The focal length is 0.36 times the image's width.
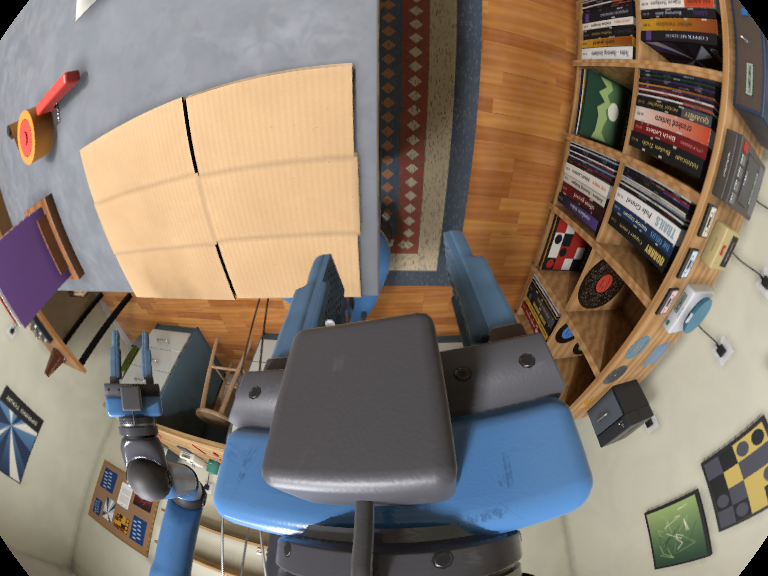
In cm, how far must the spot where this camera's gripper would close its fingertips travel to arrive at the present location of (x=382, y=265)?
91.5

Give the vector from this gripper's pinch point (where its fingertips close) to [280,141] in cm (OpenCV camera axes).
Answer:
(-11.5, -14.3, 9.6)

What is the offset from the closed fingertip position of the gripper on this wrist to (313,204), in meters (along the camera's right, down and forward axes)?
(-0.086, -0.082, 0.145)

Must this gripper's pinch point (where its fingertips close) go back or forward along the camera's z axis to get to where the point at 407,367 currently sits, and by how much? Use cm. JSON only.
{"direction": "back", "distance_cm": 11.1}

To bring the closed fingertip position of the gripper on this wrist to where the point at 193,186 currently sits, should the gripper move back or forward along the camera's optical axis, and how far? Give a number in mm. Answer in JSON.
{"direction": "forward", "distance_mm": 115}

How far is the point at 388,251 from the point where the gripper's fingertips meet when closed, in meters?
0.90

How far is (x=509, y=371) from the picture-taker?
2.47 inches

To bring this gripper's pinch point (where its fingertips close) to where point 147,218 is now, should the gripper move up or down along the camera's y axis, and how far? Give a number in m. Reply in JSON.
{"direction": "up", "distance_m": 0.088}

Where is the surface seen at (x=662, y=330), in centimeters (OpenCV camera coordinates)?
(99.3, 15.2, 61.3)

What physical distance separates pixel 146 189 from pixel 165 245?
0.304ft

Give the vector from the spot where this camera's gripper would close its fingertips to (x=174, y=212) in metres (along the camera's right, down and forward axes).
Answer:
(-0.291, -0.089, 0.134)

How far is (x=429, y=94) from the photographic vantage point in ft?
2.90

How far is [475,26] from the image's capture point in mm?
680

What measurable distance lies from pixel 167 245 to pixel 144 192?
9.0cm

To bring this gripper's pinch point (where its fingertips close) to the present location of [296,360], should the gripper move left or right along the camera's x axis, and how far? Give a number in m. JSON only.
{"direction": "left", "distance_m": 0.022}

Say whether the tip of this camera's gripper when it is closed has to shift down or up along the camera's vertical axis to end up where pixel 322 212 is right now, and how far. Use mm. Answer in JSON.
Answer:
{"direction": "up", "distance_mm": 74}

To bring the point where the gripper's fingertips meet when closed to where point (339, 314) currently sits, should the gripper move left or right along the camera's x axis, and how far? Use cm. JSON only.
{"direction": "left", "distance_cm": 2.8}

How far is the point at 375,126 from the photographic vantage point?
25.6 cm

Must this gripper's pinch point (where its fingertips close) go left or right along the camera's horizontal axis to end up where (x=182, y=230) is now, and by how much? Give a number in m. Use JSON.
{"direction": "left", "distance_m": 0.287}

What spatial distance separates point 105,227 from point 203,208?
24.6cm
